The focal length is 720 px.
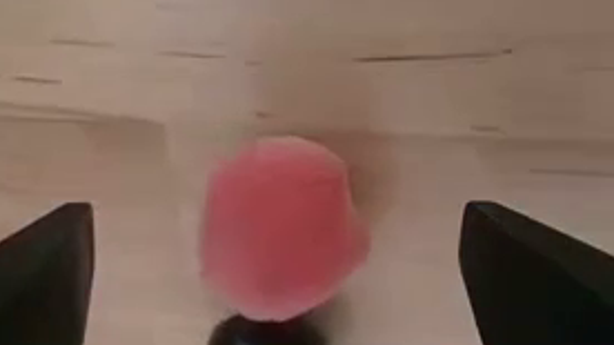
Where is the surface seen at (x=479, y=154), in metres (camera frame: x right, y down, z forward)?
(0.030, -0.003, 0.132)

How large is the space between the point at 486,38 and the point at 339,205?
0.038 metres

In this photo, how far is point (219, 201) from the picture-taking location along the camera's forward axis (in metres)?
0.127

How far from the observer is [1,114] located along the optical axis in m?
0.158

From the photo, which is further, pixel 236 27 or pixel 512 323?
pixel 236 27

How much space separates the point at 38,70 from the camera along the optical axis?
15.0 cm

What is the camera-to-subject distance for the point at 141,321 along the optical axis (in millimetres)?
171

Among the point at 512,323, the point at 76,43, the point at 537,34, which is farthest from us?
the point at 76,43

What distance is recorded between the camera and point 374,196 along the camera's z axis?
0.141 m

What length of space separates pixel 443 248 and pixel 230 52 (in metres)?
0.055

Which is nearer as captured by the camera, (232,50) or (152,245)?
(232,50)

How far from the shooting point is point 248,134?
5.63 inches

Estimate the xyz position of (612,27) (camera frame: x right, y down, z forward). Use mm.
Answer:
(48, -23, 118)

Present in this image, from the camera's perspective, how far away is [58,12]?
0.470 feet

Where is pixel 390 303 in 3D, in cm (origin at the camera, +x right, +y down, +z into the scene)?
(1.6, 2.6, 15.0)

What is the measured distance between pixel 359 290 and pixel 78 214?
0.070m

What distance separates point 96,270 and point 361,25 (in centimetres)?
8.7

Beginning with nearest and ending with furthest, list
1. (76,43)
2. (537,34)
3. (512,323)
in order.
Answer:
(512,323) < (537,34) < (76,43)

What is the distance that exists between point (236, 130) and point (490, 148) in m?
0.048

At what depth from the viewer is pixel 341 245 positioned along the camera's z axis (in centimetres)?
13.0

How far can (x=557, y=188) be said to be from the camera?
5.16 inches

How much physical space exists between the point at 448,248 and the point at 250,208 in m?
0.040
